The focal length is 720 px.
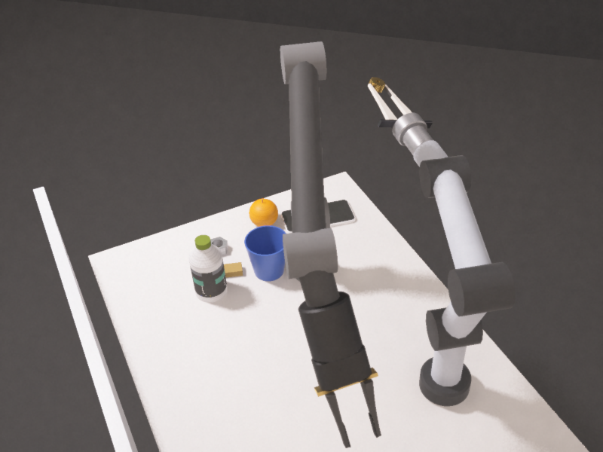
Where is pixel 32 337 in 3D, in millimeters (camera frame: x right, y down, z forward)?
(-935, 389, 2501)

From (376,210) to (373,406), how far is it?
0.663 meters

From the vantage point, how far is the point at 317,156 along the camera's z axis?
41.61 inches

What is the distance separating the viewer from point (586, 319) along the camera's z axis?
247.2 cm

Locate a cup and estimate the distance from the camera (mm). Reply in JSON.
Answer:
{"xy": [266, 245], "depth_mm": 1487}

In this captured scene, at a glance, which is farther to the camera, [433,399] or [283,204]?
[283,204]

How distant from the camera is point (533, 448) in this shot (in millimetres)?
1168

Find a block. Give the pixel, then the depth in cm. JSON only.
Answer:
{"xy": [233, 270], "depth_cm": 147.4}

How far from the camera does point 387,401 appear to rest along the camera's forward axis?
48.97 inches

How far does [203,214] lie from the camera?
2956mm

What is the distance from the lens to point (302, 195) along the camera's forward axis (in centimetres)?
101.5

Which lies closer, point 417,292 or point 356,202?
point 417,292

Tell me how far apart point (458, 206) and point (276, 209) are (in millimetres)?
528

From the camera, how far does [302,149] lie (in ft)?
3.465

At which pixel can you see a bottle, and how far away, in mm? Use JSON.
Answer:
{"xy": [207, 270], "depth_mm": 1370}

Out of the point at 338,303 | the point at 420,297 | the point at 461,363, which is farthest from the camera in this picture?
the point at 420,297

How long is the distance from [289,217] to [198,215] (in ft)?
4.633

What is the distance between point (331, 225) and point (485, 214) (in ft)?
4.853

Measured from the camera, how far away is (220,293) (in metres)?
1.424

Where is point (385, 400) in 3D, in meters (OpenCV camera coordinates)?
(0.146, 0.303, 1.246)
